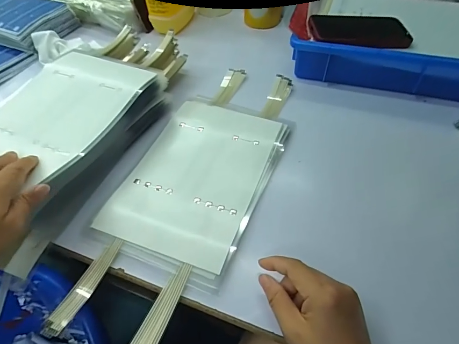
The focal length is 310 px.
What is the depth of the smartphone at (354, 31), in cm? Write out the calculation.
Opposite edges: (308, 29), (410, 34)
True size parallel to the image plane: about 18.2 cm
Size in the image = sqrt((410 - 308)^2 + (34 - 29)^2) = 102 px
Distance from the camera = focal length * true size / size in the image = 310 * 18.2 / 102 = 55.3 cm
